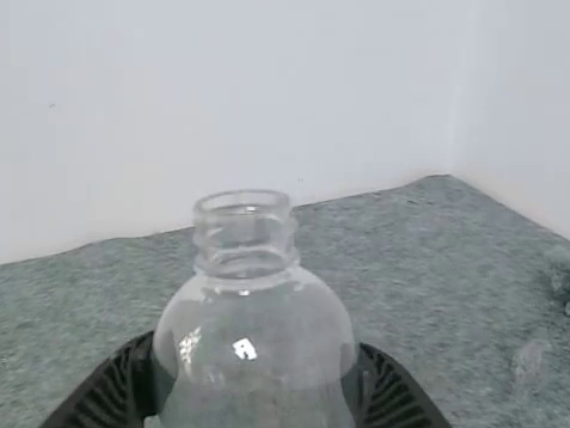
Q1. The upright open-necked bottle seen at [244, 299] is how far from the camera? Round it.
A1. Around 0.11 m.

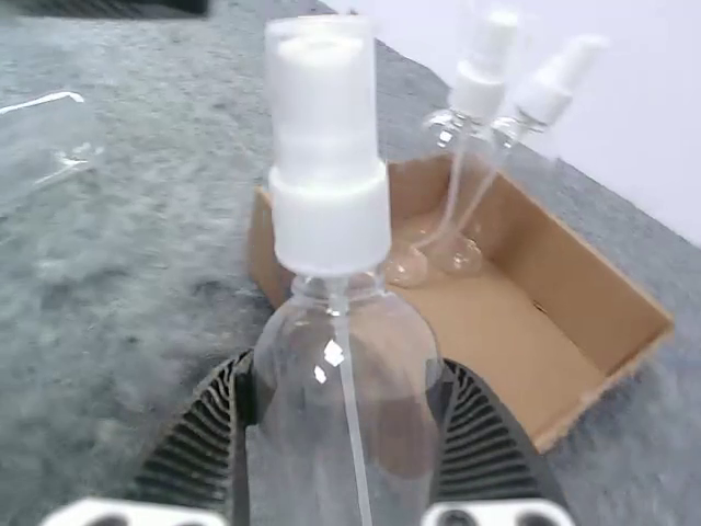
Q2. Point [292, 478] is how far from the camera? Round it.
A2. Around 0.12 m.

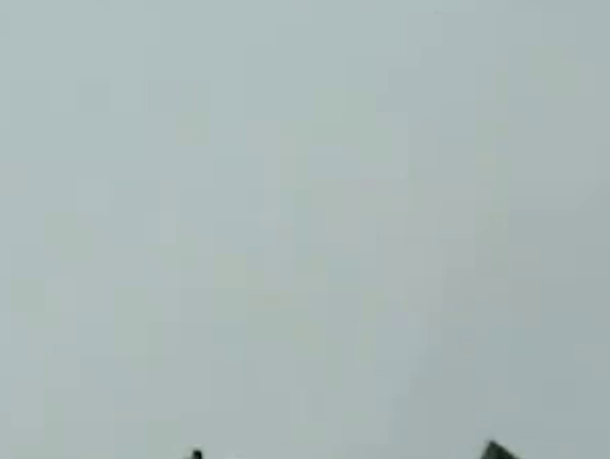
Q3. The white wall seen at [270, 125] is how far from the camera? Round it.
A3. Around 0.55 m.

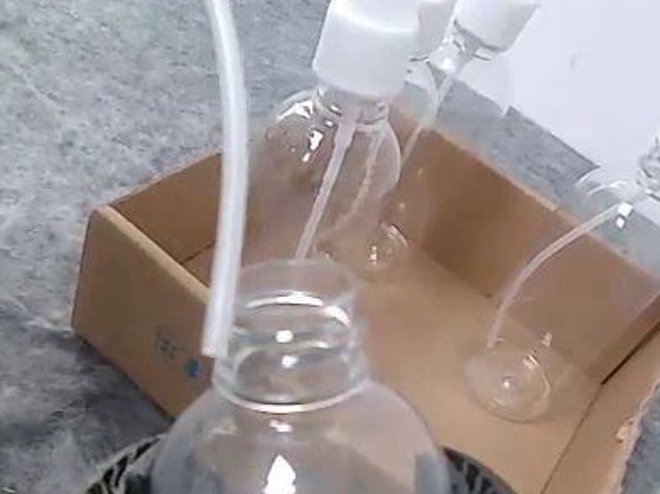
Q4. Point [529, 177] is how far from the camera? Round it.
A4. Around 0.43 m.

